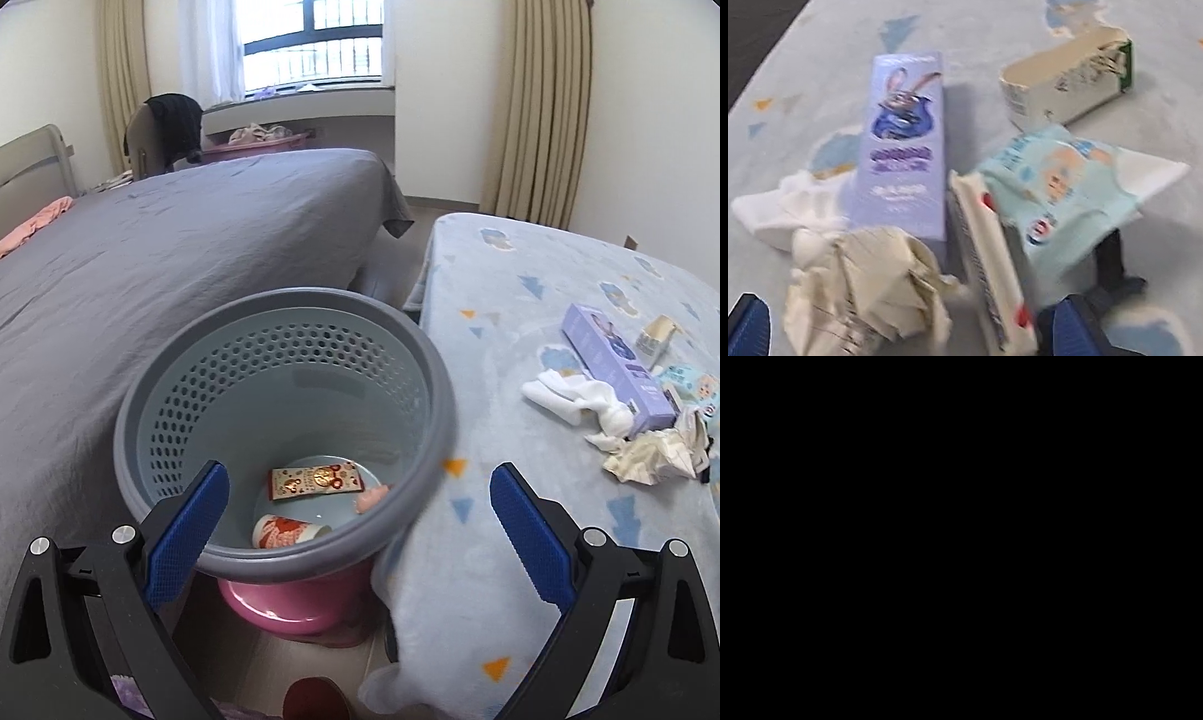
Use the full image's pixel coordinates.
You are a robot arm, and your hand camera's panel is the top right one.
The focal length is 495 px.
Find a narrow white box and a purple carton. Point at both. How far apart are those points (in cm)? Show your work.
Narrow white box: at (990, 276), depth ≈ 20.4 cm
Purple carton: at (901, 149), depth ≈ 25.3 cm
Gap across the image ≈ 6.9 cm
Depth gap = 25.3 − 20.4 = 4.9 cm
Total distance = √(gap across the image² + depth gap²) = √(6.9² + 4.9²) = 8.5 cm
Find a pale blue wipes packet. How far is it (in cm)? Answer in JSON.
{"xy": [1069, 187], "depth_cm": 19.0}
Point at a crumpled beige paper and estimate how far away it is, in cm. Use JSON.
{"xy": [863, 297], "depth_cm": 16.9}
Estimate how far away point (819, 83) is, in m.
0.38
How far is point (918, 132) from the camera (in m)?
0.26
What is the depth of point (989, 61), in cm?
34.3
